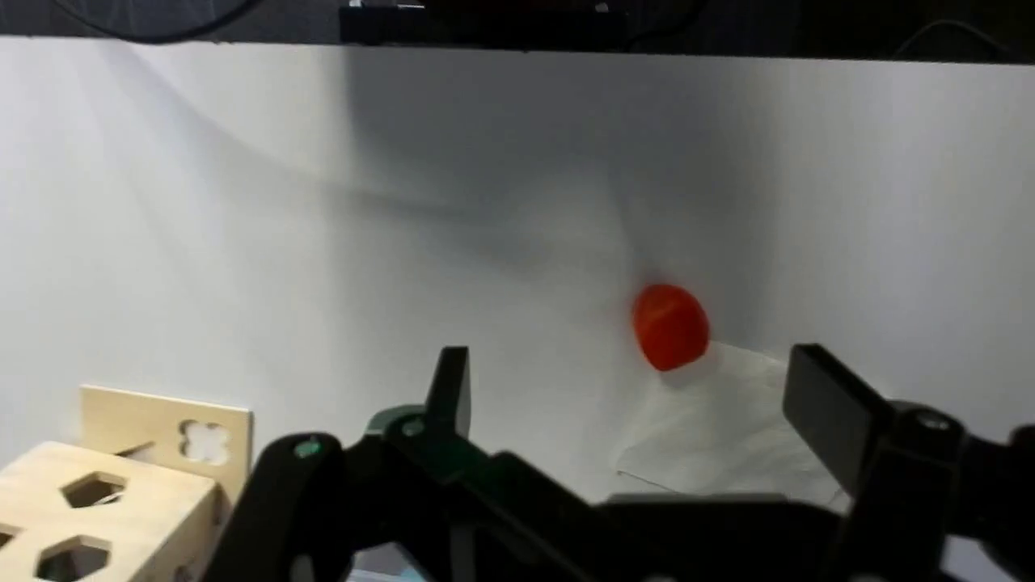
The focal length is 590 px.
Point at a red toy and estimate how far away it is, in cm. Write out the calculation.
Pixel: (670, 327)
Edges: (660, 283), (681, 367)
Apparent span = √((681 − 660)² + (367 − 283)²) = 87 px
Actual span ≈ 6.1 cm
Distance = focal length × actual span / apparent span = 590 × 6.1 / 87 = 41.4 cm
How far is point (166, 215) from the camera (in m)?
0.428
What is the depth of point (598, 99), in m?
0.393
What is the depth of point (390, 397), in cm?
46.3
